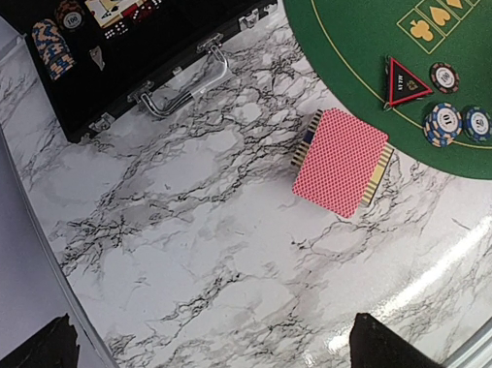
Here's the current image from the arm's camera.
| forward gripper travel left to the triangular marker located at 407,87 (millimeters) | 256 |
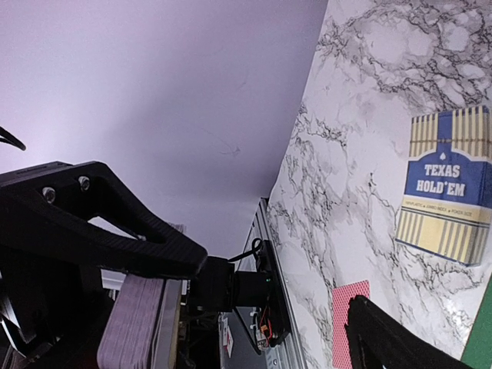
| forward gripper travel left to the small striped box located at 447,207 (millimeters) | 42 |
